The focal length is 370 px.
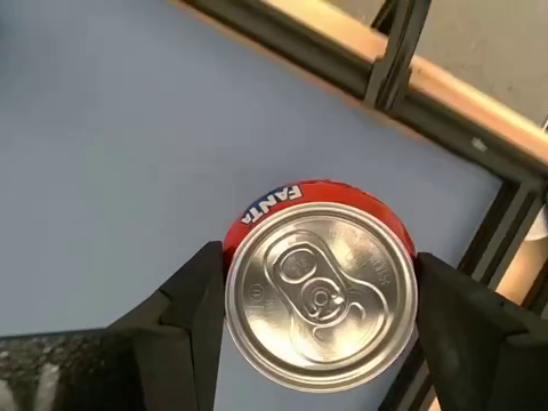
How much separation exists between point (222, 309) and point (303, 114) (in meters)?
0.153

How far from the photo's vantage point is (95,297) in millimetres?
226

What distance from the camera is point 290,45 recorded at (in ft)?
0.709

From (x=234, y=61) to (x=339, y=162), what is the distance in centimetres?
8.6

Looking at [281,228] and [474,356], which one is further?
[281,228]

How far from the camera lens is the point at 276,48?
0.218 metres

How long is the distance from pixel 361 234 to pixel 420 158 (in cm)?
14.3

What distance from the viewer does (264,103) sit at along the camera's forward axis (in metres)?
0.218

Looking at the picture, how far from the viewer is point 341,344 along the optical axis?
9.6 cm

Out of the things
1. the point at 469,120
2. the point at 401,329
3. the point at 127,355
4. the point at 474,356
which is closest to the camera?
the point at 127,355

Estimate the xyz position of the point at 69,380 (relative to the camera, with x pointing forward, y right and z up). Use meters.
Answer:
(0.037, -0.020, -0.017)

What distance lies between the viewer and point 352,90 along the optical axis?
215 millimetres

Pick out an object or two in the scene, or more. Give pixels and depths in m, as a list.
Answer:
- red can (320,290): 0.097 m

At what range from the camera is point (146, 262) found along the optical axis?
22.4 centimetres

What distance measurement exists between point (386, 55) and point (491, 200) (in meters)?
0.110

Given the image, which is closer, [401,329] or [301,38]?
[401,329]

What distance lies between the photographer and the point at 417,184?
216 millimetres

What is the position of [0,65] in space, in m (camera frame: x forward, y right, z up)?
(0.228, -0.164, 0.084)
